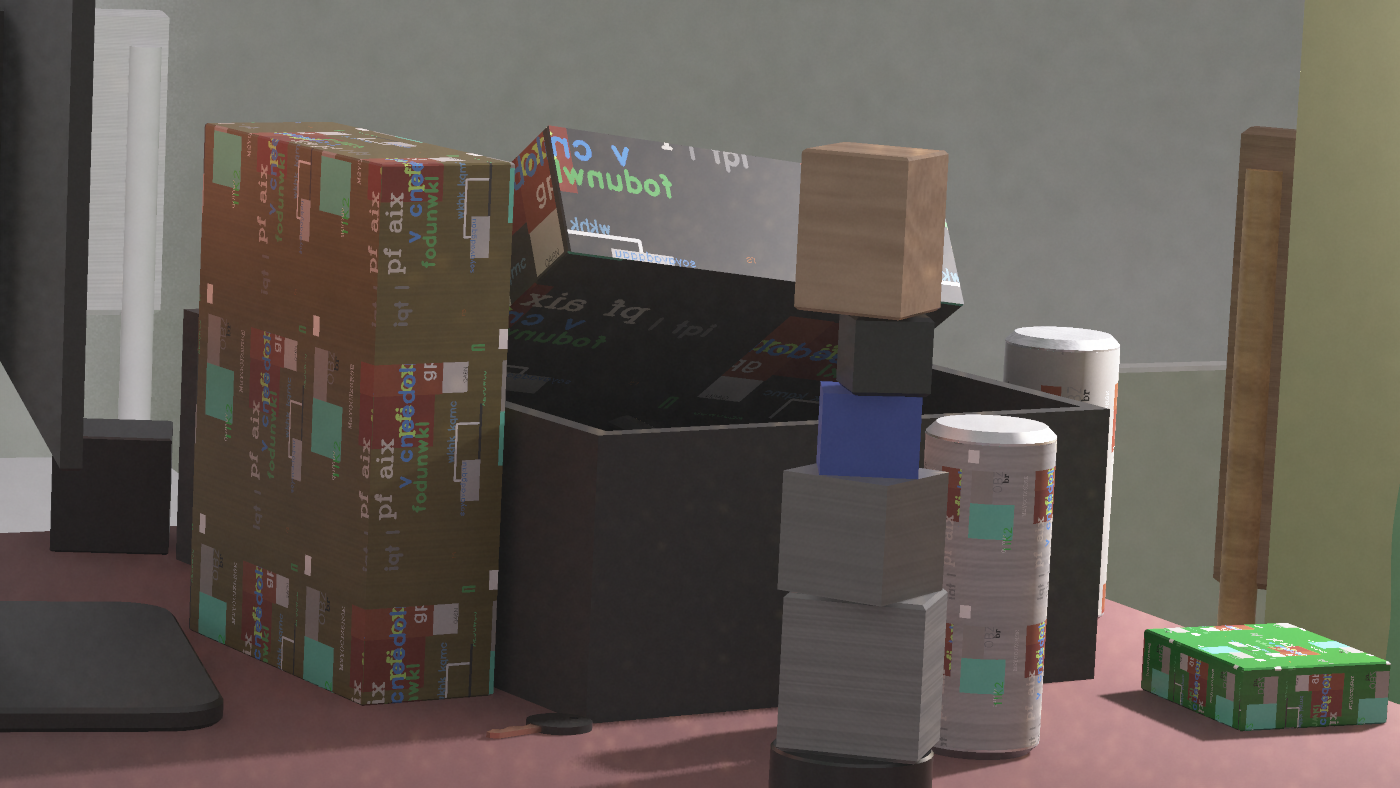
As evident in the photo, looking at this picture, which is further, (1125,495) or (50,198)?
(1125,495)

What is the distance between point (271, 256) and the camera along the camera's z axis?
2.05m

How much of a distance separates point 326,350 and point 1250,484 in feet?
5.38

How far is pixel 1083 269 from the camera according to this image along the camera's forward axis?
495.6cm

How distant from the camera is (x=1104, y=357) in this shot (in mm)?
2221

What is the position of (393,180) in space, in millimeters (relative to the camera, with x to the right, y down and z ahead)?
(-125, -87, 1970)

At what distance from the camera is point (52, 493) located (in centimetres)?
230.1

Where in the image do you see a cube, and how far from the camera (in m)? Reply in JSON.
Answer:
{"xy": [862, 535], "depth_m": 1.627}

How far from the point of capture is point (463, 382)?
6.567 ft

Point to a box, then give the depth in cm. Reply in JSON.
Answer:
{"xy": [351, 407], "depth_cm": 199.7}

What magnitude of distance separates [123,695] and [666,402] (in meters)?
0.35

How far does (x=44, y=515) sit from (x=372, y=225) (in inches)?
78.52

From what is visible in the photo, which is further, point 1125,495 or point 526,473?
point 1125,495

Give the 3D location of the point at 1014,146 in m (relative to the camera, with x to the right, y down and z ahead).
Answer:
(0.319, -0.251, 4.911)

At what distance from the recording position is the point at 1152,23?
194.43 inches

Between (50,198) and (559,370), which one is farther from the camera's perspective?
(559,370)

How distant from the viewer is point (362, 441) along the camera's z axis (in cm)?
199.0

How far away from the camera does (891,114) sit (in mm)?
4863

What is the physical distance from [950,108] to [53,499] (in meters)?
2.66
